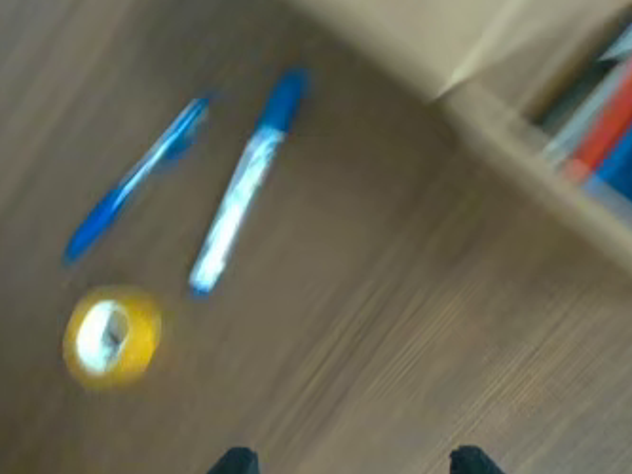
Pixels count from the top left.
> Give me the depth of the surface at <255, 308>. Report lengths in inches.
About 14.9 in.
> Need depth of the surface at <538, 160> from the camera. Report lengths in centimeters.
About 22.9 cm.
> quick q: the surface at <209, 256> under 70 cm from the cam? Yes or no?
Yes.
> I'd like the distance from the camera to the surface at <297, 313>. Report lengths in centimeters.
About 36.7 cm.
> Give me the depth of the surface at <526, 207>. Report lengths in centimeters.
About 32.3 cm.
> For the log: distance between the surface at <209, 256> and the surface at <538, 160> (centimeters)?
About 21.0 cm.
